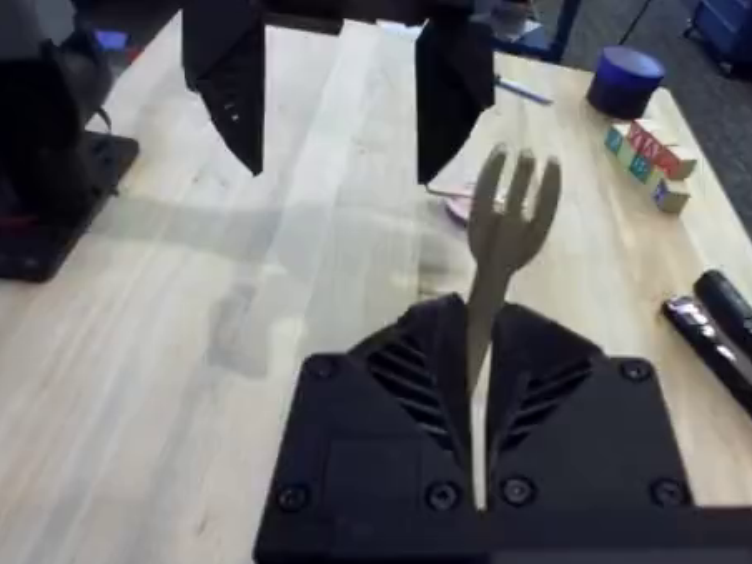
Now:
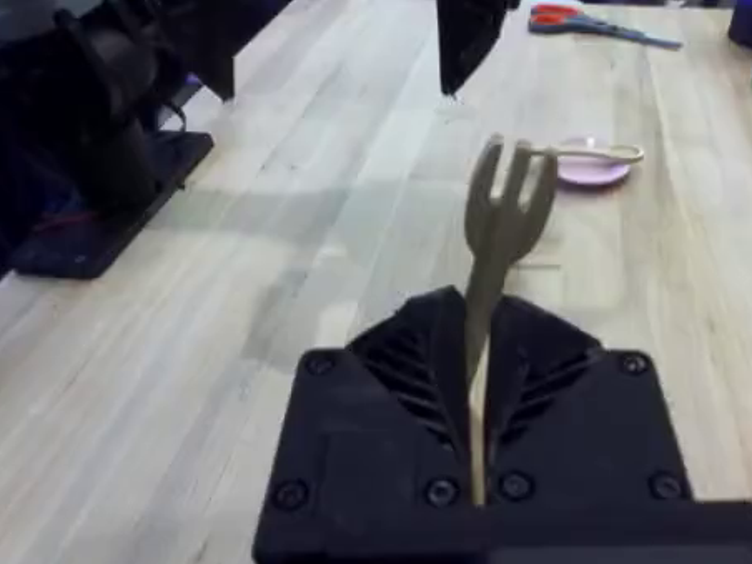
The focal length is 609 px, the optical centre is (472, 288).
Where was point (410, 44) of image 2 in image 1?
[318, 63]
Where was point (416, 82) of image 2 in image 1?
[329, 107]
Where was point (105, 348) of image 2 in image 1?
[74, 350]
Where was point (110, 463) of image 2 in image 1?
[104, 453]
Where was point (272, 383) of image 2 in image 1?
[239, 388]
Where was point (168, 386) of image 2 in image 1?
[144, 387]
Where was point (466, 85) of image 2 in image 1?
[375, 116]
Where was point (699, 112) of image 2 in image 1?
[565, 167]
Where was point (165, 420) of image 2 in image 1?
[148, 416]
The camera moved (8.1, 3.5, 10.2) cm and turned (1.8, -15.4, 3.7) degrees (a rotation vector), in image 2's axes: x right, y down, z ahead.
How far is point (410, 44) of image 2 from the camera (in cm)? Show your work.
Same point in image 1: (318, 63)
Lens distortion: small
With the camera's turn undone = (318, 63) rotated by (-1.8, 15.4, -3.7) degrees = (473, 96)
Disparity in x = 473 - 410 = 63 px
Pixels from centre = 473 - 472 = 1 px
Depth = (focal length * move right - pixels from centre * move ahead) / disparity = (609 * 8.1 - 1 * 10.2) / 63 = (4932.9 - 10.2) / 63 = 4922.7 / 63 = 78.1 cm
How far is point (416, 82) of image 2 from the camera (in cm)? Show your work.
Same point in image 1: (329, 107)
Lens distortion: small
With the camera's turn undone = (329, 107) rotated by (-1.8, 15.4, -3.7) degrees = (485, 136)
Disparity in x = 485 - 416 = 69 px
Pixels from centre = 485 - 472 = 13 px
Depth = (focal length * move right - pixels from centre * move ahead) / disparity = (609 * 8.1 - 13 * 10.2) / 69 = (4932.9 - 132.6) / 69 = 4800.3 / 69 = 69.6 cm
